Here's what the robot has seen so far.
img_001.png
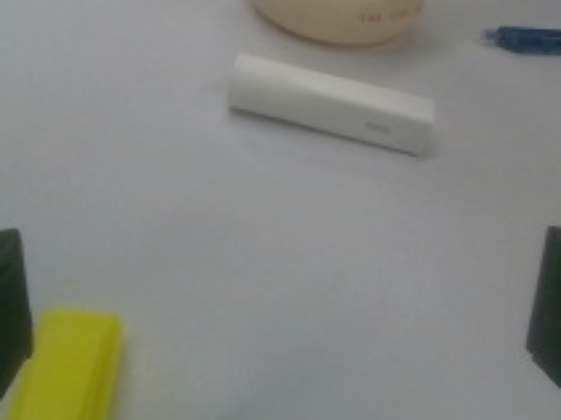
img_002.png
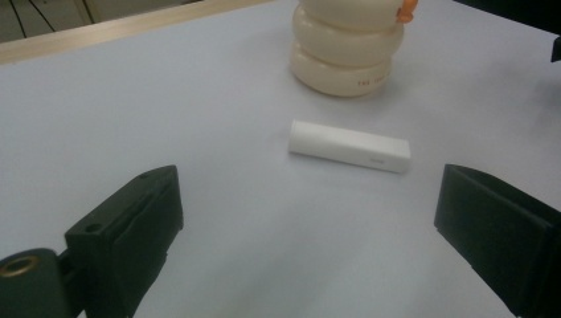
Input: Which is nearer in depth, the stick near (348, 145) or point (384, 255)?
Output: point (384, 255)
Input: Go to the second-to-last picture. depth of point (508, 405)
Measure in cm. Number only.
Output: 18
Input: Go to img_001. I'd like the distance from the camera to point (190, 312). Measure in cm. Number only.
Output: 18
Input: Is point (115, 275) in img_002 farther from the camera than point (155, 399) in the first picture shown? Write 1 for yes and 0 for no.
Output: 0
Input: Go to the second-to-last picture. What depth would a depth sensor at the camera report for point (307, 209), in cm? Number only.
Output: 22
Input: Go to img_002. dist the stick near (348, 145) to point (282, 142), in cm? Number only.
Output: 5
